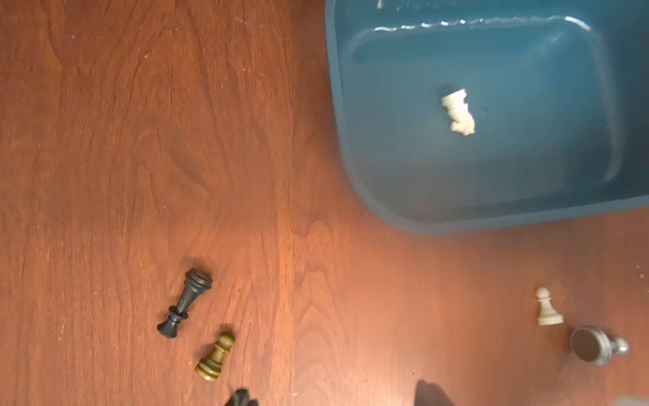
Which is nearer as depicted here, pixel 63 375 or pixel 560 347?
pixel 63 375

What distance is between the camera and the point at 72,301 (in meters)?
0.23

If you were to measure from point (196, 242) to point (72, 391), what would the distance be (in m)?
0.11

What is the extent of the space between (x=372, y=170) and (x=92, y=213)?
0.19 m

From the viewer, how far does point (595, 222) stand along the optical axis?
256 millimetres

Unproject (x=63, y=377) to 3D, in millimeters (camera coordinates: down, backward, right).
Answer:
(105, -228, -167)

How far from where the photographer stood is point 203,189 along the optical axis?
244 mm

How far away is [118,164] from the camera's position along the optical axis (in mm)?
243

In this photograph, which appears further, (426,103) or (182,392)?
(426,103)

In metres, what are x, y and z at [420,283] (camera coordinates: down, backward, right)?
(0.056, -0.249, 0.071)

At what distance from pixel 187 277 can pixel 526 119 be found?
0.891 ft

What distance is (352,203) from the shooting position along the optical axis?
24.9cm

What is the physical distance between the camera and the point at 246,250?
24.2cm

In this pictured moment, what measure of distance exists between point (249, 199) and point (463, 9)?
209mm

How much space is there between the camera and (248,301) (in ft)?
0.78

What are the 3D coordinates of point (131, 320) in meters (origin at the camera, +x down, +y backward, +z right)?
(0.073, -0.233, -0.128)

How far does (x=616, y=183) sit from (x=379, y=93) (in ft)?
0.64

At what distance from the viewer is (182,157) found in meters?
0.24

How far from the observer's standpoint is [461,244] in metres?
0.26

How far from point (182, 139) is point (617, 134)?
1.104ft
